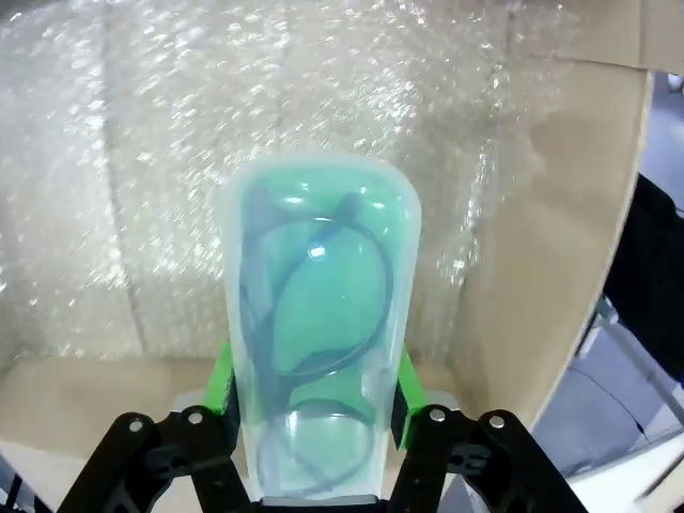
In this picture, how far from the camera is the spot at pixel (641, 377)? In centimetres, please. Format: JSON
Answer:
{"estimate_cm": 170.8}
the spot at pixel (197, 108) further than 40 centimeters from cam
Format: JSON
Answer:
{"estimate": false}
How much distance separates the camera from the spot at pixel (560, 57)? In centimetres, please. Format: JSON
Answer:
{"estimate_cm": 13.4}
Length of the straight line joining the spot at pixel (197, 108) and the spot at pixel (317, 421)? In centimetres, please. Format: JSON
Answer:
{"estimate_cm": 15.3}
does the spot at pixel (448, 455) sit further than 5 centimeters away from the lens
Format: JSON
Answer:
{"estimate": true}
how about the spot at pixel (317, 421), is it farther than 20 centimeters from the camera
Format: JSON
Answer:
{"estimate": false}
